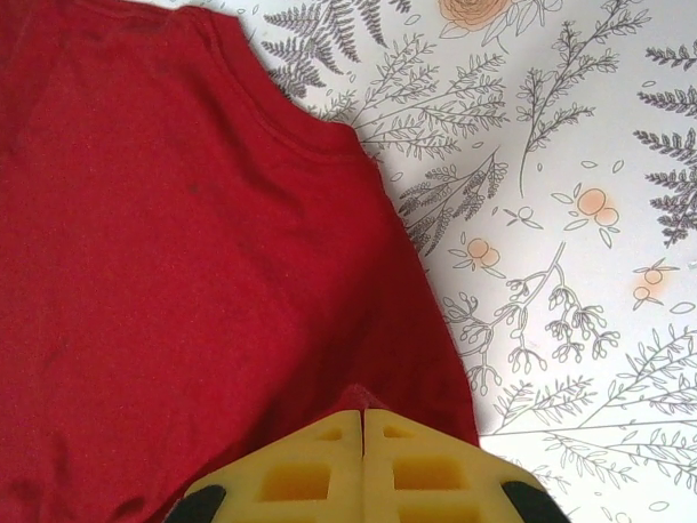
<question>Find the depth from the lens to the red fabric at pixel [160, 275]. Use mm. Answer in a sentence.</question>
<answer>Along the camera's viewing axis, the red fabric at pixel [160, 275] is 328 millimetres out.</answer>
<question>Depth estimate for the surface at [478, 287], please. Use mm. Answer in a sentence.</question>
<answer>The range from the camera to the surface at [478, 287] is 231 millimetres.</answer>
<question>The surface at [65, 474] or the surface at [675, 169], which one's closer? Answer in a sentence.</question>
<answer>Of the surface at [675, 169] and the surface at [65, 474], the lower depth value goes to the surface at [675, 169].</answer>
